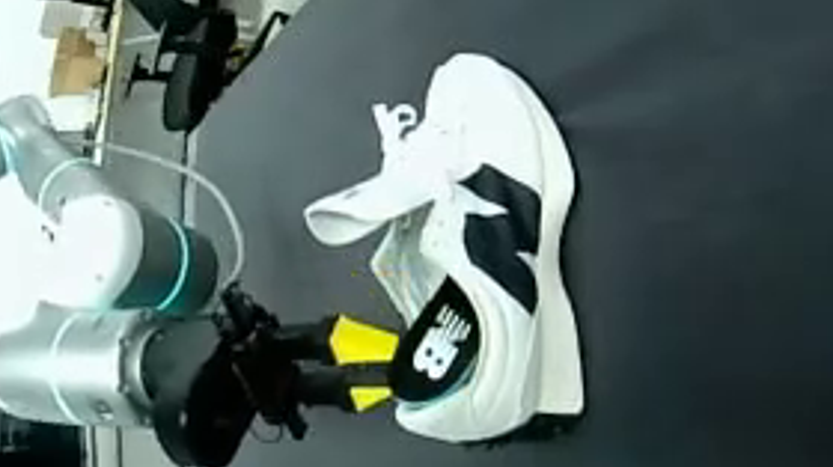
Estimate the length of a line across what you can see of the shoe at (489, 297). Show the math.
Actual size ≈ 25.0 cm
Edge pixels: (399, 105), (544, 415)
Apparent size = √((544 − 399)² + (415 − 105)²) = 342 px
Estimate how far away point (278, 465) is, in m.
0.80
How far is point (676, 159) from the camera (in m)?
0.35
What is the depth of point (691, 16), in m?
0.34
